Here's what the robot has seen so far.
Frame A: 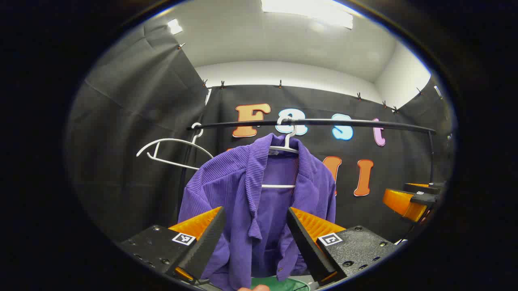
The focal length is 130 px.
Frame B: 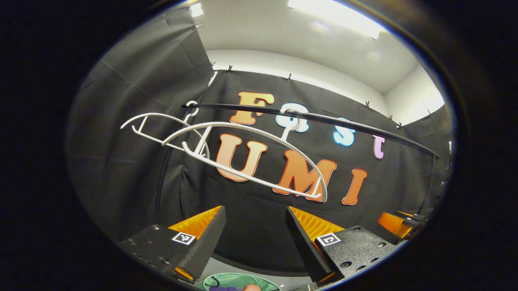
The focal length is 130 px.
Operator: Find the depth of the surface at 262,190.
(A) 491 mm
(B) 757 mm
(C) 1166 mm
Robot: (B) 757 mm
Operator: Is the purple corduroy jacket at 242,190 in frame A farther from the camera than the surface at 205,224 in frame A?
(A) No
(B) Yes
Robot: (B) Yes
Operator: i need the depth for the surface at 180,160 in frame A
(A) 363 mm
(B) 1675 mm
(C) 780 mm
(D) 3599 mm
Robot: (C) 780 mm
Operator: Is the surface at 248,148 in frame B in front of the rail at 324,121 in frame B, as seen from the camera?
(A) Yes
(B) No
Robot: (B) No
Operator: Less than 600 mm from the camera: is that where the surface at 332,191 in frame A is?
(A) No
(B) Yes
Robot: (B) Yes
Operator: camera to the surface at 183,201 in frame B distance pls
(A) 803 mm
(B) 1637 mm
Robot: (A) 803 mm
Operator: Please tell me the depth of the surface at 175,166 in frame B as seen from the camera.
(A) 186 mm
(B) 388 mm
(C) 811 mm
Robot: (C) 811 mm
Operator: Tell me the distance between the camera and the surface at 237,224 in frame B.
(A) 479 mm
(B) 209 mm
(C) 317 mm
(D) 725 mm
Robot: (D) 725 mm
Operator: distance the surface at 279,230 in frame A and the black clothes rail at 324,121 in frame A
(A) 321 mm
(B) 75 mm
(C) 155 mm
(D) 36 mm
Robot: (A) 321 mm
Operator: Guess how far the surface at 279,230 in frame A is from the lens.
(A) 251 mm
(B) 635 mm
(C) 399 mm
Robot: (A) 251 mm
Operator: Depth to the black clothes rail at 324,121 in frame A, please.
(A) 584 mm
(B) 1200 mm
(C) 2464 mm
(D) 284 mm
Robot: (D) 284 mm
